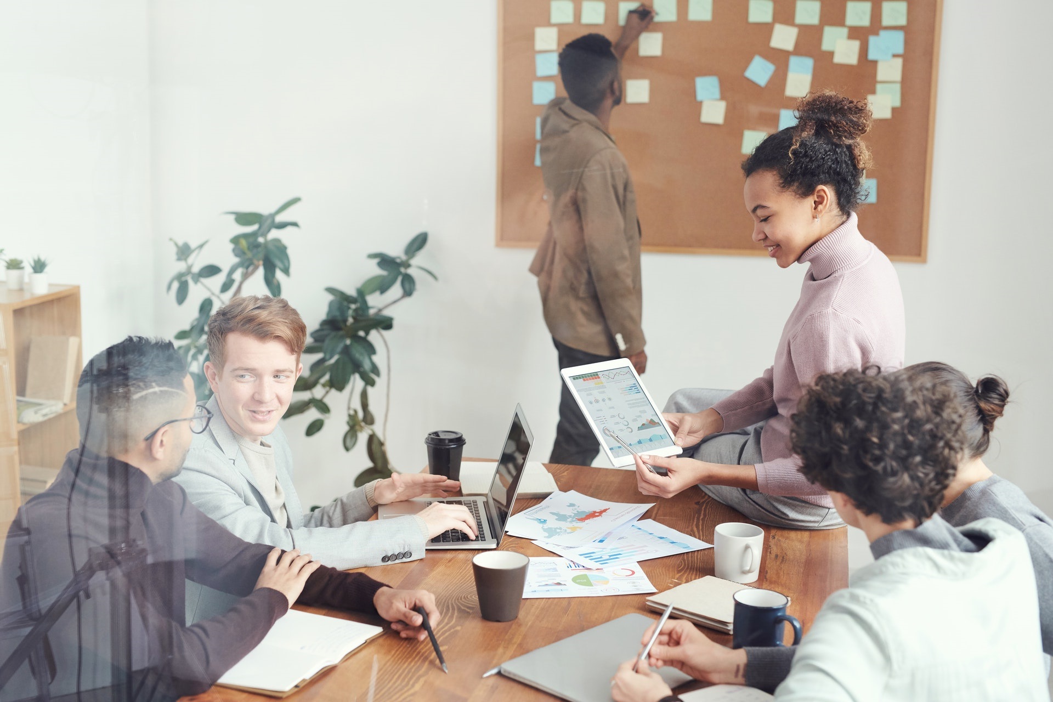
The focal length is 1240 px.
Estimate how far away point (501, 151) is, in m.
3.63
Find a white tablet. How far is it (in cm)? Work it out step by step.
Position in the image: (619, 409)
Opposite edges: (580, 365), (659, 454)
Size in the image = sqrt((659 - 580)**2 + (454 - 365)**2) = 119 px
Physical size ~ 23.6 cm
Depth = focal length * physical size / size in the image = 1240 * 23.6 / 119 = 245.9 cm
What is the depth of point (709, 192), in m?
3.55
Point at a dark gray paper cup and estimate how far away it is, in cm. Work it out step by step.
Position in the image: (499, 583)
Opposite edges: (499, 621), (500, 550)
Size in the image = sqrt((500 - 499)**2 + (621 - 550)**2) = 71 px
Physical size ~ 10.4 cm
Depth = focal length * physical size / size in the image = 1240 * 10.4 / 71 = 181.6 cm
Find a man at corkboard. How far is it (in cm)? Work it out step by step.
Position in the image: (590, 225)
Opposite edges: (583, 462), (593, 36)
Size in the image = sqrt((593 - 583)**2 + (462 - 36)**2) = 426 px
Physical size ~ 122.2 cm
Depth = focal length * physical size / size in the image = 1240 * 122.2 / 426 = 355.7 cm
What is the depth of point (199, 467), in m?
2.04
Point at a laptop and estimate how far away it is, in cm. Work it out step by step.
Position in the image: (481, 504)
Opposite edges: (424, 546), (533, 444)
Size in the image = sqrt((533 - 424)**2 + (546 - 444)**2) = 149 px
Physical size ~ 26.5 cm
Depth = focal length * physical size / size in the image = 1240 * 26.5 / 149 = 220.5 cm
